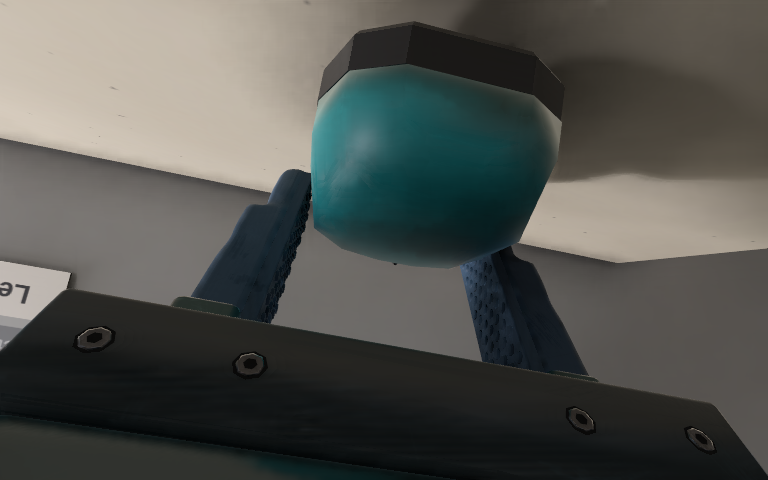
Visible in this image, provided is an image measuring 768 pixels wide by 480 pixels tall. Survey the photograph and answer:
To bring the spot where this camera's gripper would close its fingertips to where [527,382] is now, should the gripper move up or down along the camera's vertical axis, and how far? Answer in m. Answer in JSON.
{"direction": "down", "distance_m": 0.033}

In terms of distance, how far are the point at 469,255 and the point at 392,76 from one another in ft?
0.153

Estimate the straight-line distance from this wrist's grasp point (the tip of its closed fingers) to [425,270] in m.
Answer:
0.201

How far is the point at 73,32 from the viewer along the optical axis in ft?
0.456

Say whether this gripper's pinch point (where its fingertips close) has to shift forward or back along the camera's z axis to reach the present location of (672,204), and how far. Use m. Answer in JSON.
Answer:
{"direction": "forward", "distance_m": 0.047}

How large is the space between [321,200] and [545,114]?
0.048 meters

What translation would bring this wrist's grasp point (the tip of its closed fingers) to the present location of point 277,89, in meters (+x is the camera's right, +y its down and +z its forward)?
(-0.042, -0.047, 0.001)

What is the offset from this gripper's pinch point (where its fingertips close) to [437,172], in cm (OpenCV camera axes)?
(0.8, -0.3, -7.7)

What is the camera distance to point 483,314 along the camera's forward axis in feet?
0.396

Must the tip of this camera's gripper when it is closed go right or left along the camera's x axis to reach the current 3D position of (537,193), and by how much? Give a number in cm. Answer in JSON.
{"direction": "right", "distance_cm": 2.8}

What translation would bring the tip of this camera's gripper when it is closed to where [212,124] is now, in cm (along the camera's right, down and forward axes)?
(-8.6, -4.7, 5.0)

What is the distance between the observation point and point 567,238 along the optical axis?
0.309m

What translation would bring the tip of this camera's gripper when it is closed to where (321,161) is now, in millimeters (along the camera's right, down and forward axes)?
(-15, -7, -64)

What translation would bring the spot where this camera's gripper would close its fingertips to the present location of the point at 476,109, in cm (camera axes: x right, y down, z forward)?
(1.5, -1.4, -7.9)

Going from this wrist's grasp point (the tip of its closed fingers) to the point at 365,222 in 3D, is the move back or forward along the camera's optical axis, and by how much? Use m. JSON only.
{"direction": "back", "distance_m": 0.063}

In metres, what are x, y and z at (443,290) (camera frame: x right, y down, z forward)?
(0.050, 0.043, 0.347)

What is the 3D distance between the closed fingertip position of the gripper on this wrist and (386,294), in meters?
0.196

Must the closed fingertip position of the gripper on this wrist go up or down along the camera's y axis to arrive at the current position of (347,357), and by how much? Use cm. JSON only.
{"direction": "down", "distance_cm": 2.7}

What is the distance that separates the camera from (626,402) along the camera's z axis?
2.71 inches

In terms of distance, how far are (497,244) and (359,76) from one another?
0.155 feet
